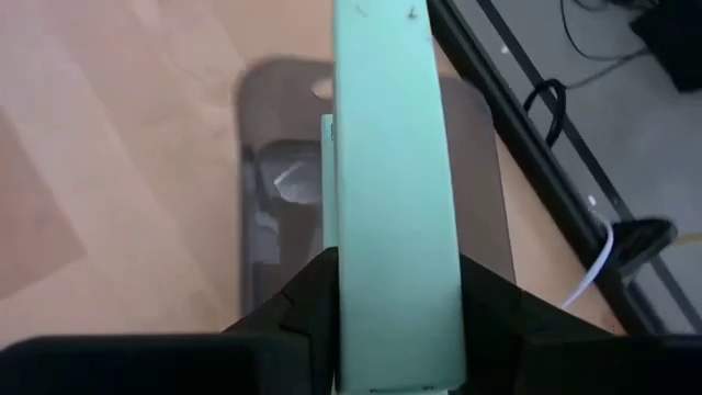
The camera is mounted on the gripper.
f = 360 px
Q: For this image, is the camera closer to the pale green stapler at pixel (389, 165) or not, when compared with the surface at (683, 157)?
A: yep
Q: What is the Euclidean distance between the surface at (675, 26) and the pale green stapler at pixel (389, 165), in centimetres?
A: about 223.1 centimetres
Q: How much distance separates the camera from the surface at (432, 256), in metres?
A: about 0.079 metres
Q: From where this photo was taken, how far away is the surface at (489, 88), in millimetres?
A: about 291 millimetres
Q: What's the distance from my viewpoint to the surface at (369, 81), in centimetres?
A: about 9.1 centimetres
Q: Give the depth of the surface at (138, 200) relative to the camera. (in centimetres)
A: about 21.4 centimetres
